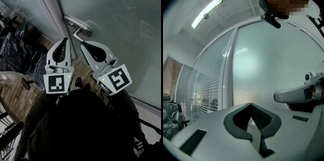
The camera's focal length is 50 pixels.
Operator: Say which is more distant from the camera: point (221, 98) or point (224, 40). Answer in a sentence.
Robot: Of the two, point (221, 98) and point (224, 40), the farther is point (224, 40).
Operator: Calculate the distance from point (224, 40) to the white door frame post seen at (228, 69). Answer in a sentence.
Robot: As the crow flies, point (224, 40) to the white door frame post seen at (228, 69) is 57.0 cm.
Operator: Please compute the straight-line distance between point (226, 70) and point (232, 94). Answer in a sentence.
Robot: The direct distance between point (226, 70) and point (232, 94) works out to 14.3 cm.
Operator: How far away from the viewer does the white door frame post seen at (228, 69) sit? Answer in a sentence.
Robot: Seen from the camera, the white door frame post seen at (228, 69) lies at a depth of 28.5 cm.
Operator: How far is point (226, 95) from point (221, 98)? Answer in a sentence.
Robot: Going straight from point (226, 95) to point (221, 98) covers 3.7 cm.
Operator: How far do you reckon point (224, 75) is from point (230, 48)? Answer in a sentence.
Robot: The estimated distance from point (230, 48) to point (224, 75) is 25.5 cm.
